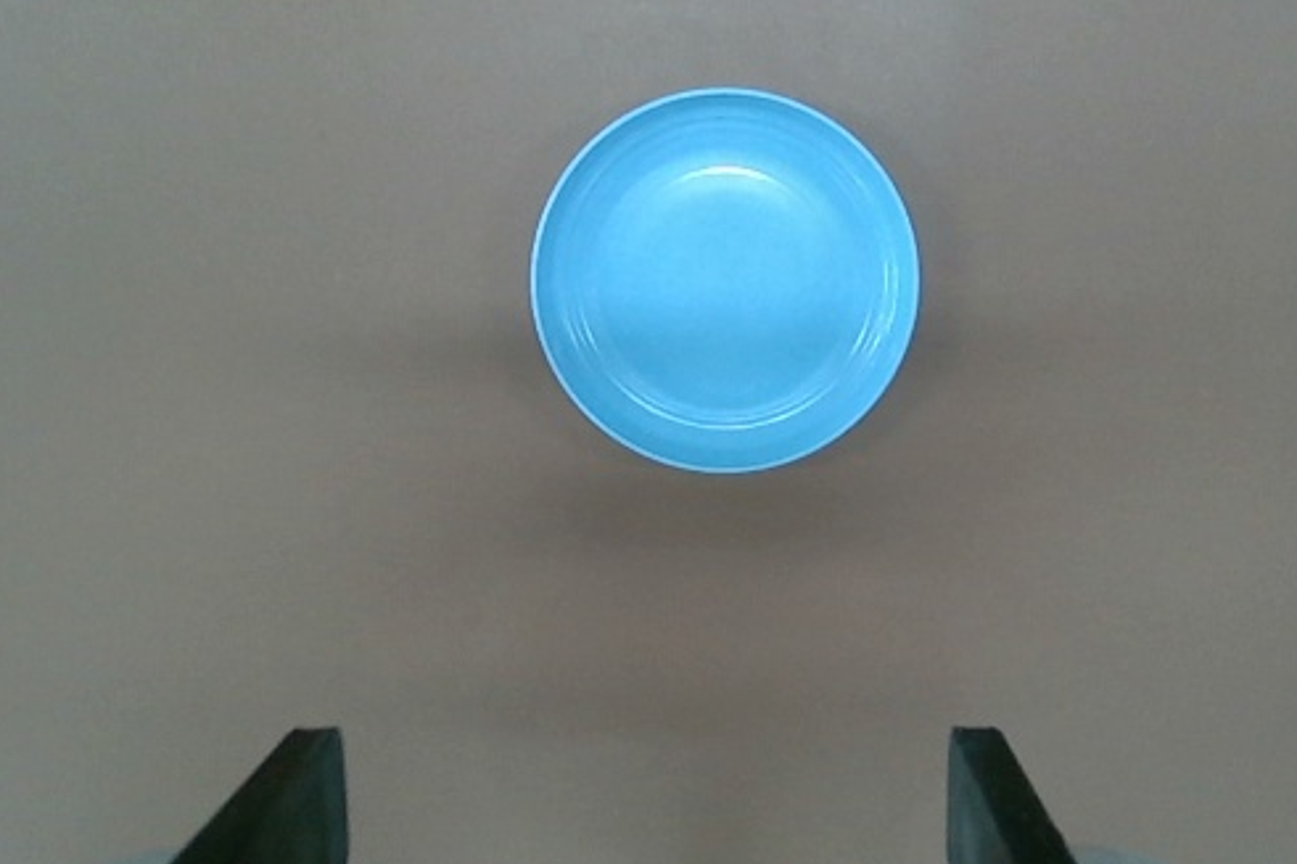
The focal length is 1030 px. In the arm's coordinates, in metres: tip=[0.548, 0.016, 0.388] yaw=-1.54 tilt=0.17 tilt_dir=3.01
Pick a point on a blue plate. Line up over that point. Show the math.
Blue plate: at (725, 247)
Where the gripper would land: (713, 292)
Gap right in the picture ≈ 0.006 m
Gap up in the picture ≈ 0.024 m
Picture right, in the arm's axes = (cos(yaw), sin(yaw)) = (cos(-1.54), sin(-1.54)) = (0.031, -1.000)
Picture up, in the arm's axes = (-sin(yaw), cos(yaw)) = (1.000, 0.031)
Move = gap right × picture right + gap up × picture up = 0.006 × (0.031, -1.000) + 0.024 × (1.000, 0.031) = (0.024, -0.005) m
New position = tip + move = (0.548, 0.016) + (0.024, -0.005) = (0.572, 0.011) m
Length of the move = √(0.024² + (-0.005)²) = 0.025 m
Lined up before the move (within 0.02 m)? 0.025 ≥ 0.02, so no
